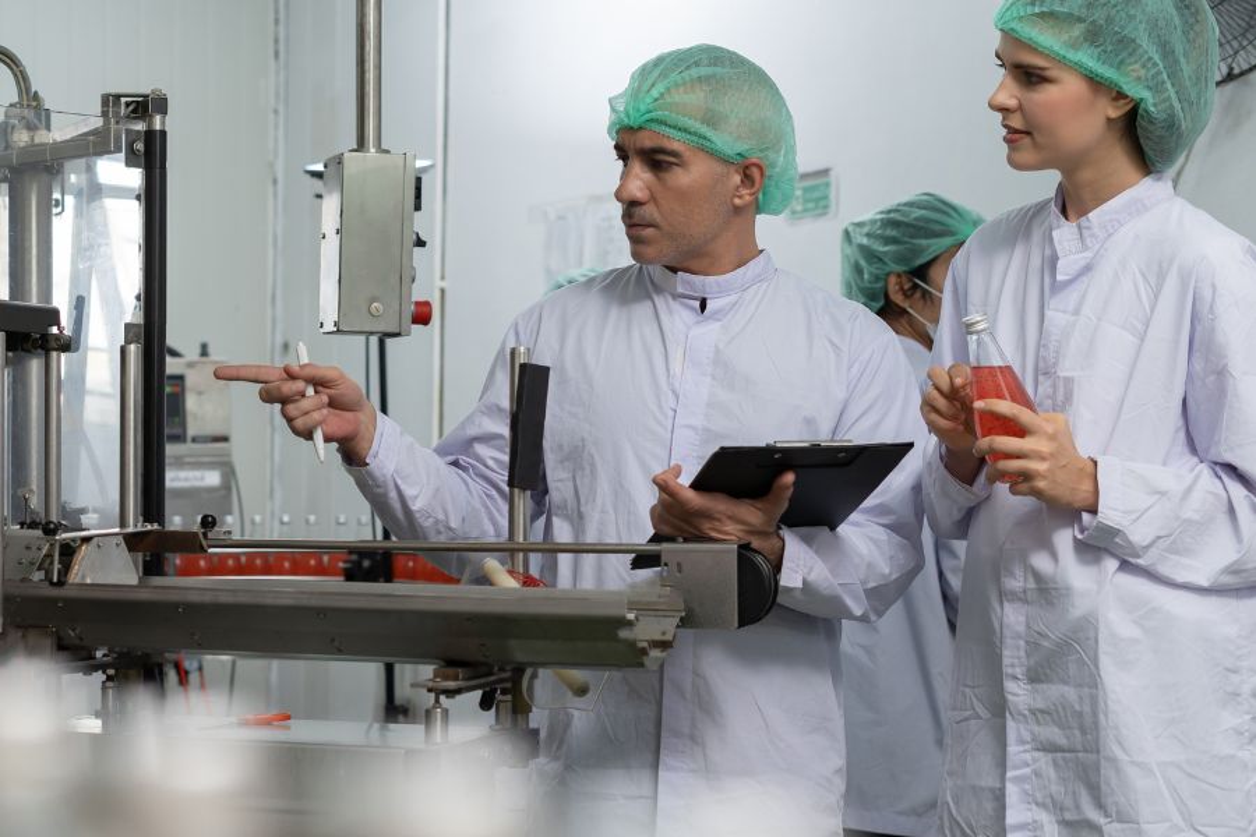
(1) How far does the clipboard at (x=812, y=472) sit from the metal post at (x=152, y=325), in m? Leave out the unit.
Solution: 0.824
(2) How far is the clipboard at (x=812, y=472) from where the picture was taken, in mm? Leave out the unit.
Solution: 2509
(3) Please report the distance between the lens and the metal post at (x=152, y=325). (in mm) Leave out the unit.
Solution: 2628
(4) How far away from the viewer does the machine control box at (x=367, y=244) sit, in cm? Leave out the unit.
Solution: 239.0
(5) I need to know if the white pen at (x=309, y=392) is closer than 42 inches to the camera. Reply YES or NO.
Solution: NO.
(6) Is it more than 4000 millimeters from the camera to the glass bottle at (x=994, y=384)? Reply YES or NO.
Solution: NO.
